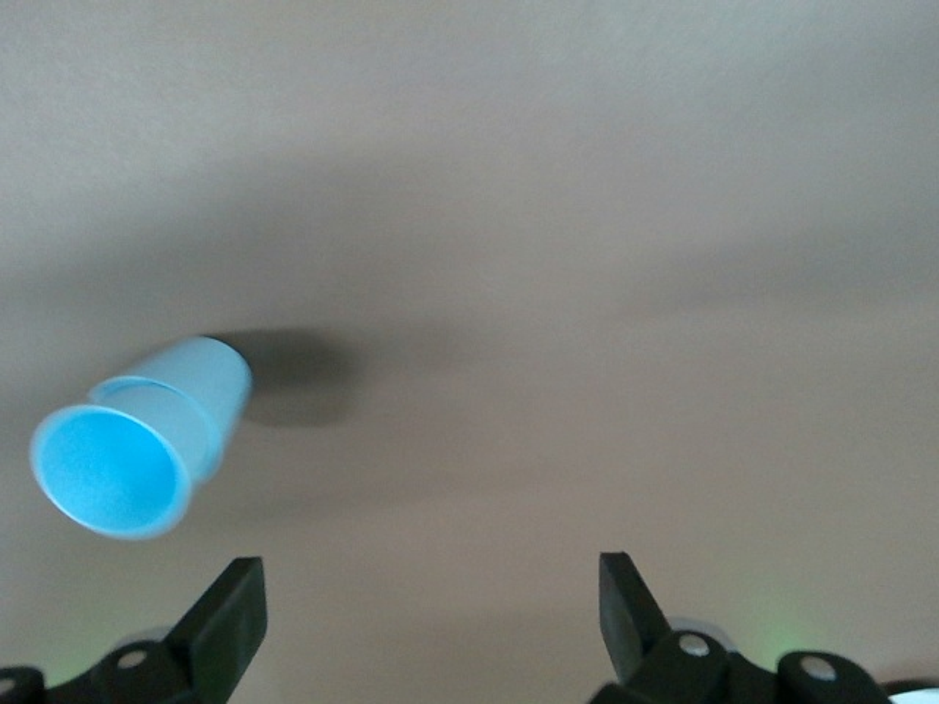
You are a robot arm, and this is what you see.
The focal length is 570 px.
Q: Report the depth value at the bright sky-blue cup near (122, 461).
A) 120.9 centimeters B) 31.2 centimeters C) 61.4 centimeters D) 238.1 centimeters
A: B)
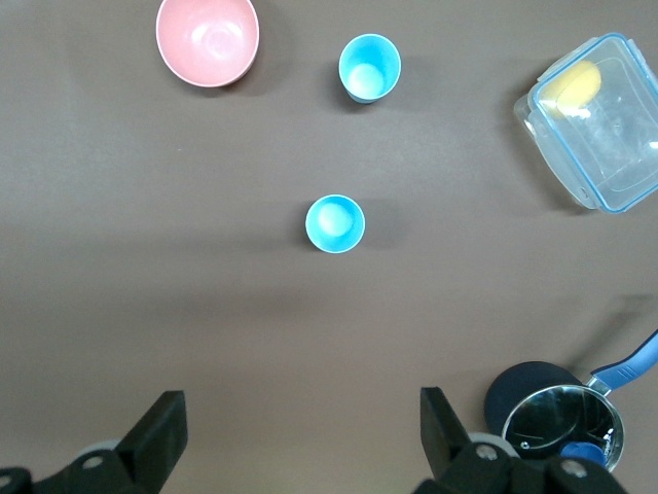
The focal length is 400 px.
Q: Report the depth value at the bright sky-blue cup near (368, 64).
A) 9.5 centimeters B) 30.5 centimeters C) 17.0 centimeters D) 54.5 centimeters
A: D)
